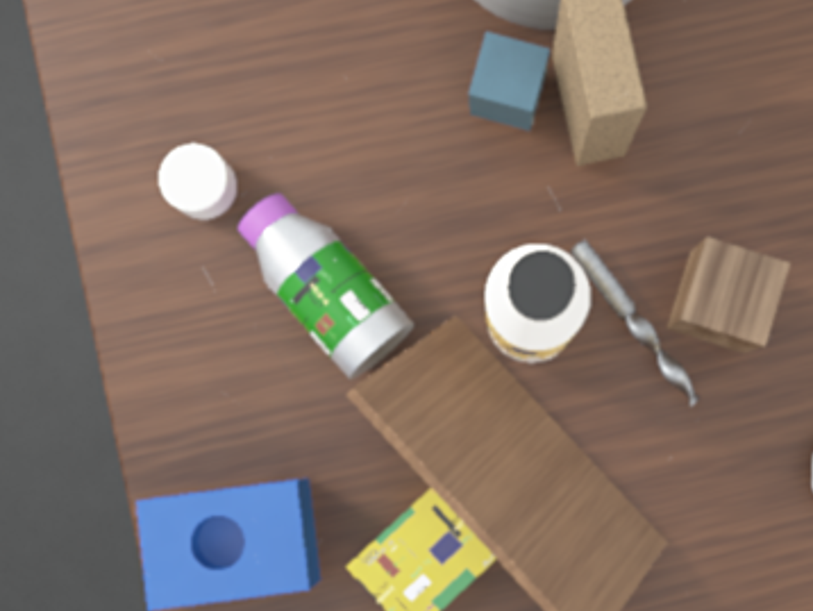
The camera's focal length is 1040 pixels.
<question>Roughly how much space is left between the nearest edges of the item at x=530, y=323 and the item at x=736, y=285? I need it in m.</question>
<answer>0.051 metres</answer>
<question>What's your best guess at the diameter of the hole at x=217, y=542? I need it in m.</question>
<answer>0.028 metres</answer>
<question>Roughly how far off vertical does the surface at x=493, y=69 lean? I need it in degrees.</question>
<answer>90 deg</answer>
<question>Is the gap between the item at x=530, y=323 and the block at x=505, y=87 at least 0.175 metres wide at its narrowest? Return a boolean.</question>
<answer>False</answer>
